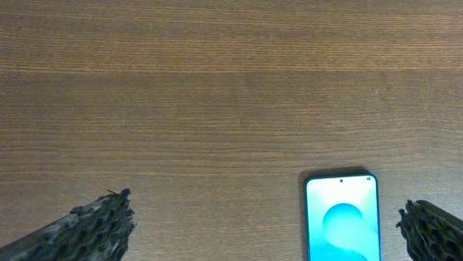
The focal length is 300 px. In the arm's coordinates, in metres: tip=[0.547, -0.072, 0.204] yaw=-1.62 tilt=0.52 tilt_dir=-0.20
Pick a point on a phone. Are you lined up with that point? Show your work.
Phone: at (343, 227)
Spot straight below the gripper: (253, 152)
Offset right in the image ≈ 0.091 m
Offset up in the image ≈ -0.075 m
Image right, in the arm's axes = (cos(yaw), sin(yaw)) = (cos(-1.62), sin(-1.62)) = (-0.049, -0.999)
Image up, in the arm's axes = (-sin(yaw), cos(yaw)) = (0.999, -0.049)
Move = offset right × image right + offset up × image up = 0.091 × (-0.049, -0.999) + (-0.075) × (0.999, -0.049) = (-0.079, -0.087) m
Goal = tip + move = (0.547, -0.072) + (-0.079, -0.087) = (0.468, -0.159) m
Distance to move = √((-0.079)² + (-0.087)²) = 0.118 m
Lined up (within 0.02 m)? 0.118 ≥ 0.02, so no
